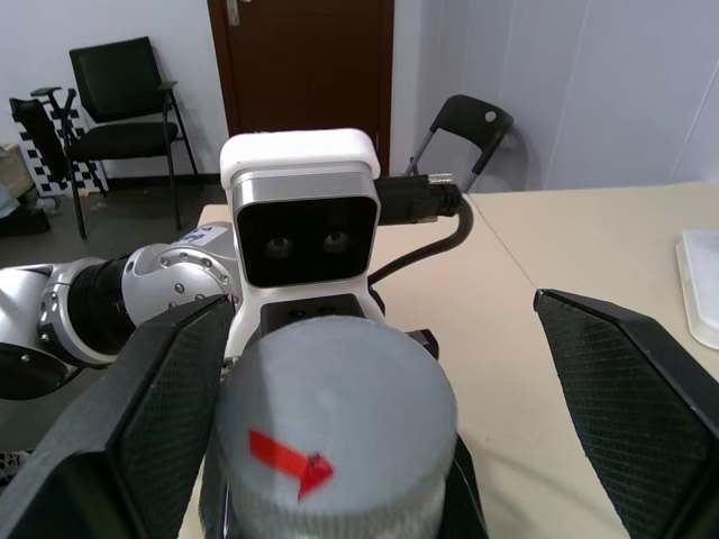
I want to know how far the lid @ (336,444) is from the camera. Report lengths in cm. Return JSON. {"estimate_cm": 7.0}
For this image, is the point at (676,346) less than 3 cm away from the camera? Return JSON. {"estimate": false}
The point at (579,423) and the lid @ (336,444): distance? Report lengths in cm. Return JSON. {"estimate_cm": 4.8}
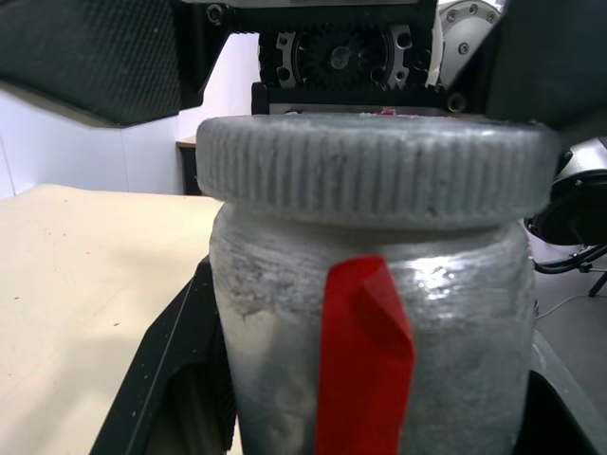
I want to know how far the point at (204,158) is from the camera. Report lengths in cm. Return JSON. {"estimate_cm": 6.3}
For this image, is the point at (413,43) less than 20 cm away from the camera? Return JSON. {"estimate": true}
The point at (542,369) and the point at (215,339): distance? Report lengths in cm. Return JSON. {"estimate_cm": 5.6}
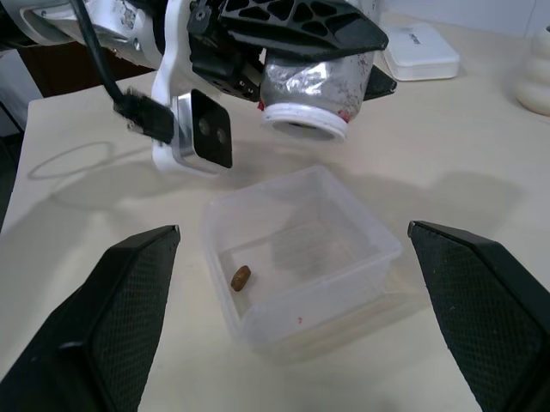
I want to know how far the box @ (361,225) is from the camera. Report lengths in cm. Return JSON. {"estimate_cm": 24.9}
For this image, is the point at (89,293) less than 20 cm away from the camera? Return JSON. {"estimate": true}
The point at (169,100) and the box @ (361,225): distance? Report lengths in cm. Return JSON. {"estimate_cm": 15.7}
